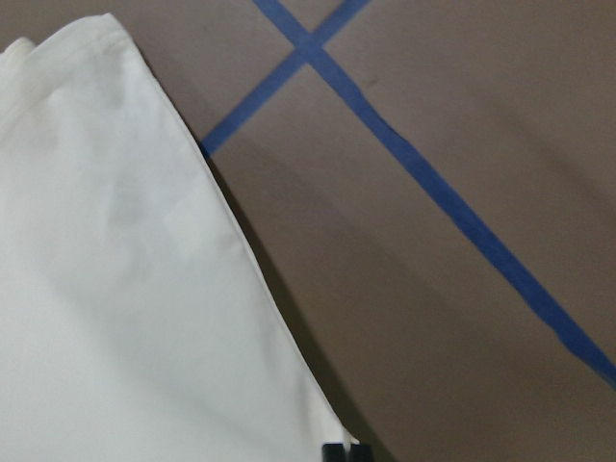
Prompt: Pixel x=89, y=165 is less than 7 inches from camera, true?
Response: Nope

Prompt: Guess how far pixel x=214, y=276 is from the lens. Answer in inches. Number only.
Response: 9.0

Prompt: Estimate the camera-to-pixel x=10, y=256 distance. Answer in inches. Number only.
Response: 10.3

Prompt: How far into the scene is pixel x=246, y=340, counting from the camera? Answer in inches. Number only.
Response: 8.6

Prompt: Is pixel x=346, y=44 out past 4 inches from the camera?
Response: Yep

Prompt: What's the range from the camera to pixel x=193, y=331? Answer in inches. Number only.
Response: 8.9

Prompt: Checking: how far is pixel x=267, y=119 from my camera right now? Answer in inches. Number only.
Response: 9.2

